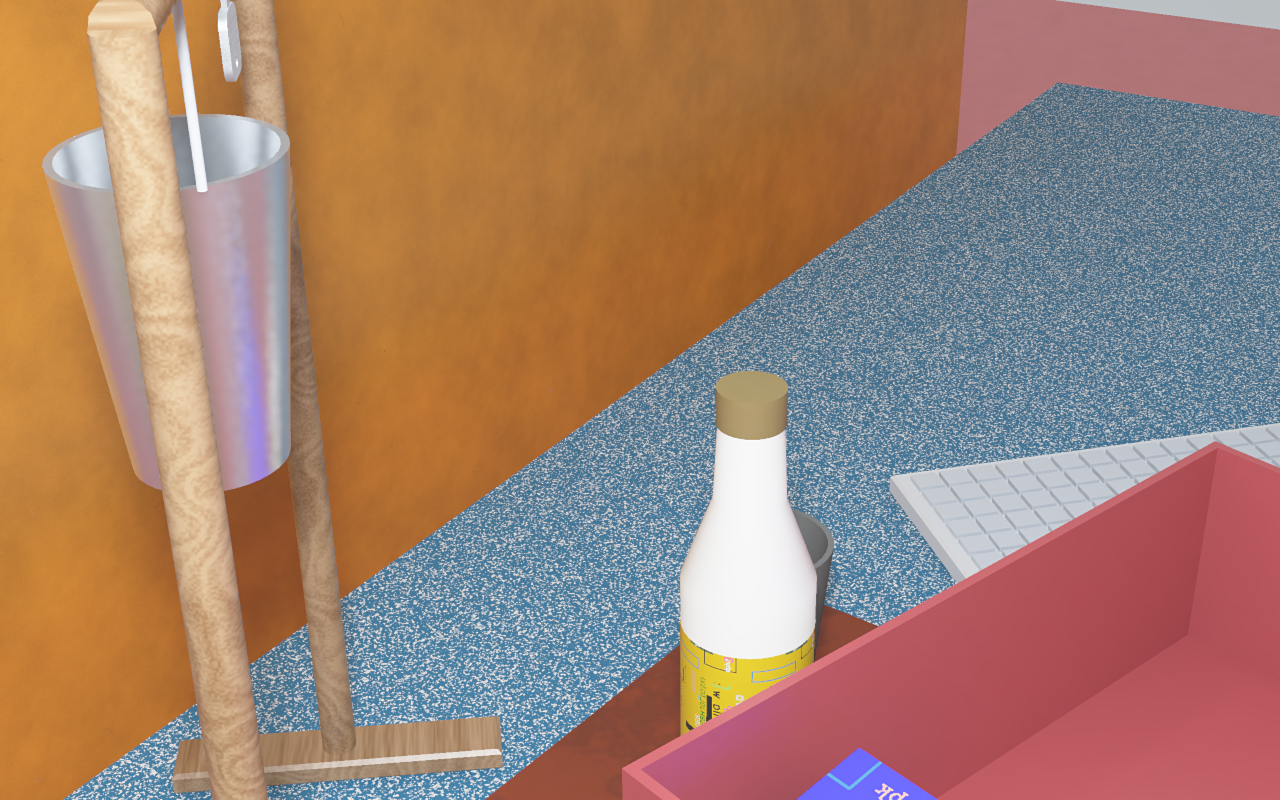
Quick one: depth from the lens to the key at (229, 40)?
60.9 cm.
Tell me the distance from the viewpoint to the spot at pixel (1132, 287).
136.7 cm.
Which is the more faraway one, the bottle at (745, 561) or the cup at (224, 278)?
The bottle.
